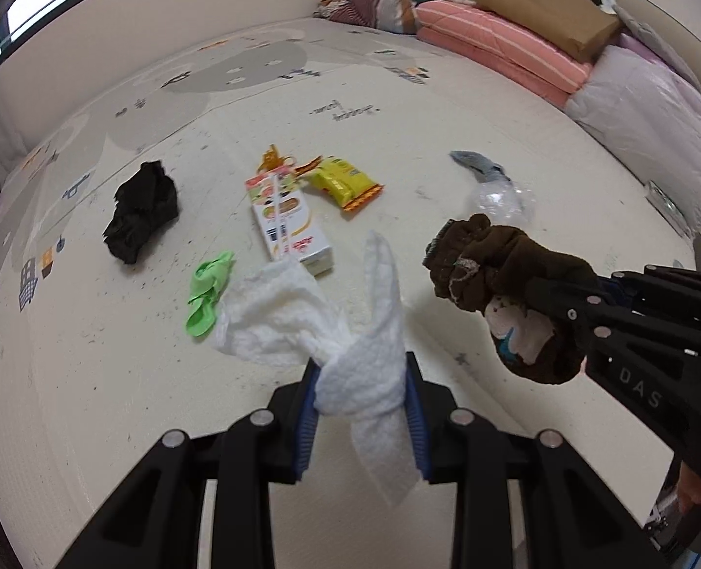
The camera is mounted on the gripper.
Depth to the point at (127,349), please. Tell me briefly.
Looks like 9.2 inches.

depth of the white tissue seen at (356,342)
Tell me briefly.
Roughly 3.7 inches.

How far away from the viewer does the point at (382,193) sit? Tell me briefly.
13.3 inches or so.

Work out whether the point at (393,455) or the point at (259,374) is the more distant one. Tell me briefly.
It would be the point at (259,374).

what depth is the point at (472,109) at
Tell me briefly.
About 18.5 inches.

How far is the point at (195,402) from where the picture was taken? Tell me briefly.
Depth: 8.6 inches.

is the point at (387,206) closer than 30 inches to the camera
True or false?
True.

